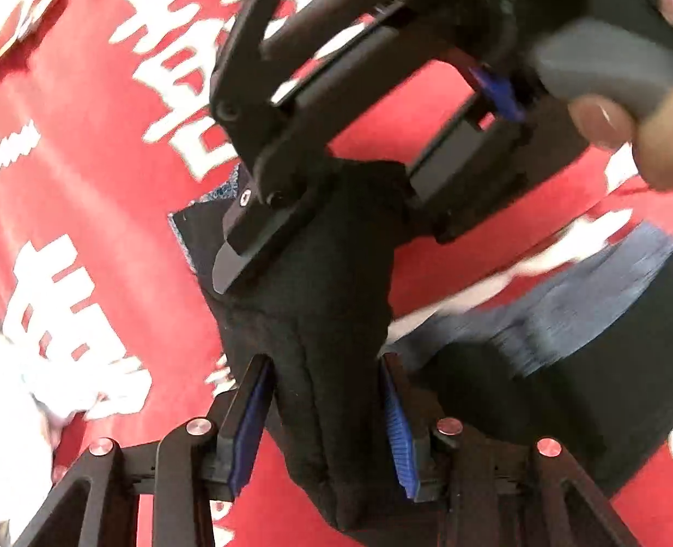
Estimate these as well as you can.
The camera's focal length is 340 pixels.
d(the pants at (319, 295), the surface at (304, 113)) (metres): 0.053
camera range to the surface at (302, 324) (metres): 0.104
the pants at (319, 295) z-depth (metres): 0.102
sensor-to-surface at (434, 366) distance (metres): 0.245
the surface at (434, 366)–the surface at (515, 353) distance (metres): 0.064
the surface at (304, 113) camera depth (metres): 0.075
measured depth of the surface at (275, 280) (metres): 0.107
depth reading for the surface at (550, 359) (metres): 0.203
